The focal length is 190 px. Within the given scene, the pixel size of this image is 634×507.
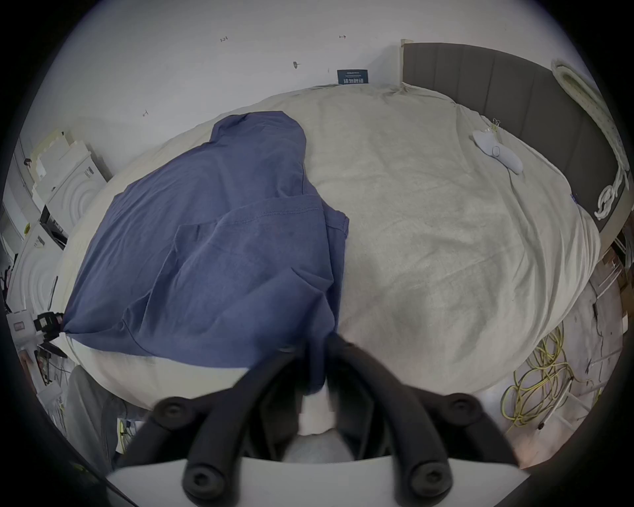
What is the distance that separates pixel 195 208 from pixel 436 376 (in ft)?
1.08

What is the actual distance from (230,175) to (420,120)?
0.43 meters

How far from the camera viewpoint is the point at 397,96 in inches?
18.46

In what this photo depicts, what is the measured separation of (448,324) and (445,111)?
2.017 feet

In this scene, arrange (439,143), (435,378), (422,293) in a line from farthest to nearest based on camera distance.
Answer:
1. (439,143)
2. (422,293)
3. (435,378)

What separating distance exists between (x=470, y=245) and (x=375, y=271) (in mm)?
110

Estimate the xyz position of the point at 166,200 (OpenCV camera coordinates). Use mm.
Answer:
(-270, -96, 258)

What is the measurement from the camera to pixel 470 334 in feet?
0.36

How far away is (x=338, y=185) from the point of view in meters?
0.22

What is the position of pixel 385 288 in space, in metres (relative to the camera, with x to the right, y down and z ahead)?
(0.055, 0.028, 0.144)

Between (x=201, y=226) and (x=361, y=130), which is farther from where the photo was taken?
(x=361, y=130)

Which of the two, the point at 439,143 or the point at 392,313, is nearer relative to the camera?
the point at 392,313

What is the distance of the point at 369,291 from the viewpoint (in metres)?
0.14

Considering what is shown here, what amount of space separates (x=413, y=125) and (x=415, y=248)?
1.086 ft

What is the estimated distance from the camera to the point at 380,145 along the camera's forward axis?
0.866ft

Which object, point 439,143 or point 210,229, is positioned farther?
point 439,143

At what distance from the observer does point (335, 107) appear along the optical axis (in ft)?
1.36

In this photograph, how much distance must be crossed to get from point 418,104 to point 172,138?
1267 mm

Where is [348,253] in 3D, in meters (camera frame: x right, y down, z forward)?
(0.028, -0.001, 0.167)

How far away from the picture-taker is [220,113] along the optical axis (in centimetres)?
79.2

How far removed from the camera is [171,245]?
0.20m

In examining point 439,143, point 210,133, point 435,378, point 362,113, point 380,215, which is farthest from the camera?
point 210,133

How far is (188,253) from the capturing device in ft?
0.61
